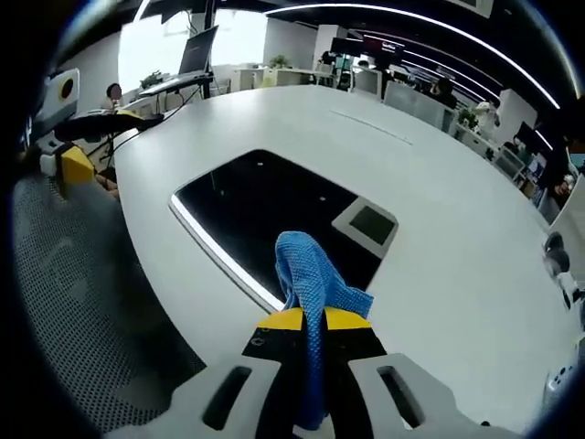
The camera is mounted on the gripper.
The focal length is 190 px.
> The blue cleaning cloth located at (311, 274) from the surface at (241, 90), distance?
Looks like 4.632m.
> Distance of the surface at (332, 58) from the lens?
Maybe 2.910m.
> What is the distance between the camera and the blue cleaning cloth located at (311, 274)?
Depth: 0.109m.
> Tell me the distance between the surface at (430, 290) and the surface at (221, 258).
Straight line: 0.192m.
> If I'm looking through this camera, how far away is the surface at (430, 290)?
The depth is 0.148m.
